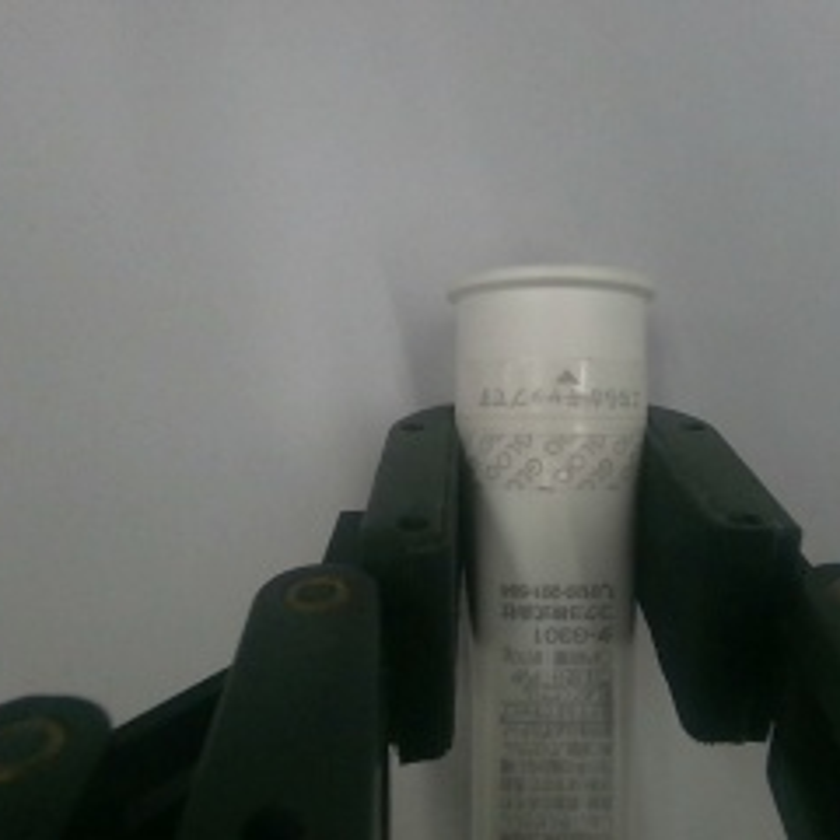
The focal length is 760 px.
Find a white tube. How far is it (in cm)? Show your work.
Pixel: (551, 323)
Edge pixels: (474, 553), (628, 553)
Size in the image = 628 - 474 = 154 px
Real size: about 1.6 cm
Depth = focal length * real size / size in the image = 760 * 1.6 / 154 = 7.9 cm
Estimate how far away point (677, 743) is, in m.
0.104
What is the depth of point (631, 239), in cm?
11.3
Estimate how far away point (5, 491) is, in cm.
11.0
